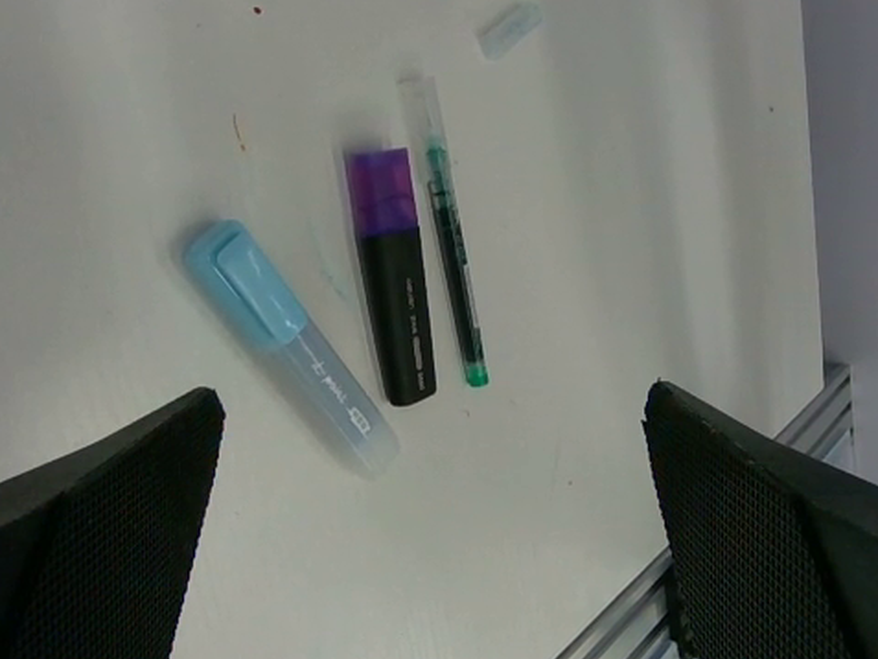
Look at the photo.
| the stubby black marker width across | 24 mm |
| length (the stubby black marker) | 104 mm |
